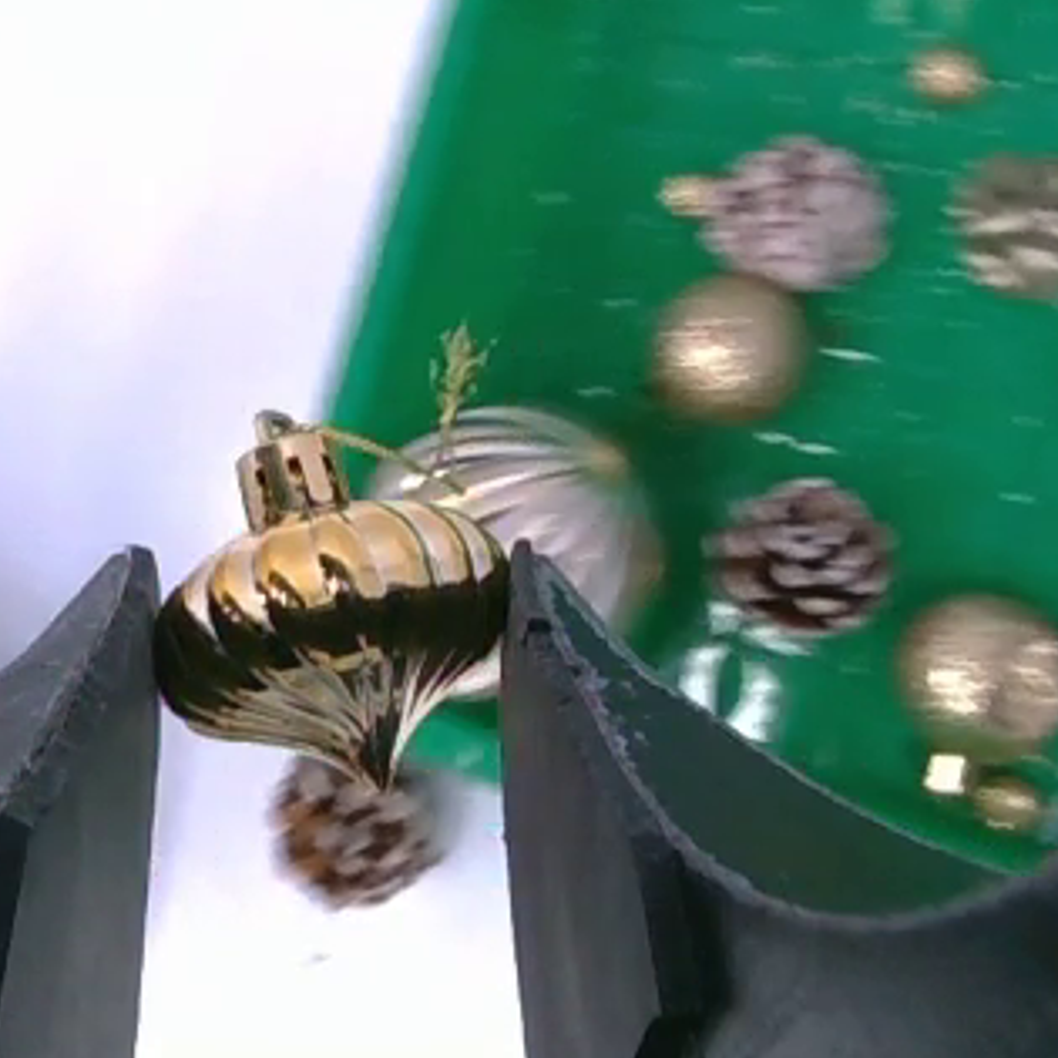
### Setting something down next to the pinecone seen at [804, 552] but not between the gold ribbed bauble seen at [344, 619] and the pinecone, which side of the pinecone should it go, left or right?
right

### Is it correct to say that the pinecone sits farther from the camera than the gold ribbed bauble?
yes

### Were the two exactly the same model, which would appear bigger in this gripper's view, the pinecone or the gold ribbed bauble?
the gold ribbed bauble

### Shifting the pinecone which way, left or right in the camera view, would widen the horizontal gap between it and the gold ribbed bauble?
right

